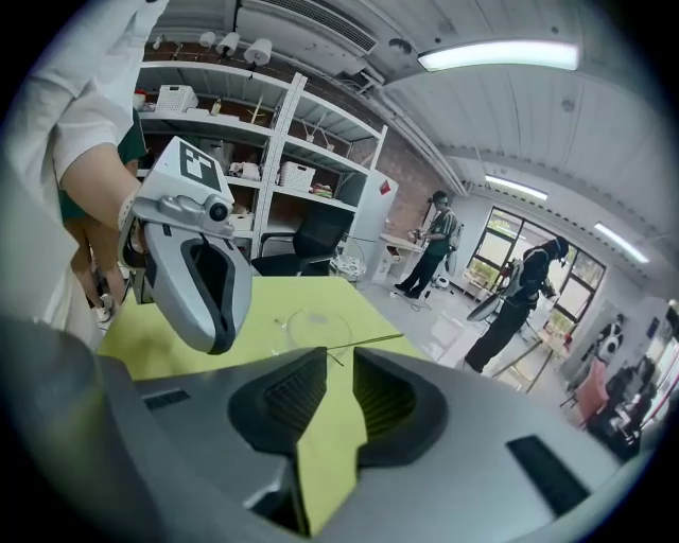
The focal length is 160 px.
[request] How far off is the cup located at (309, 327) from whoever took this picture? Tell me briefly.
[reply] Looks like 22 centimeters.
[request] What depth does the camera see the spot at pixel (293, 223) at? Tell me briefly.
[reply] It's about 188 centimeters away.
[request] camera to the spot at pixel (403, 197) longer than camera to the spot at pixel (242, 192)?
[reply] Yes
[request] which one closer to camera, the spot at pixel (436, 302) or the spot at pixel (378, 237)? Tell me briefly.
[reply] Should be the spot at pixel (378, 237).
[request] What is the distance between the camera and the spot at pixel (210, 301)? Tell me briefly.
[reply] Its depth is about 8 centimeters.
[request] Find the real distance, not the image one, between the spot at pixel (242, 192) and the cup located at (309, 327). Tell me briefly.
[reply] I'd say 183 centimeters.
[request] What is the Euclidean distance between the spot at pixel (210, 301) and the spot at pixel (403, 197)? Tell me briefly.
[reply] It comes to 335 centimeters.
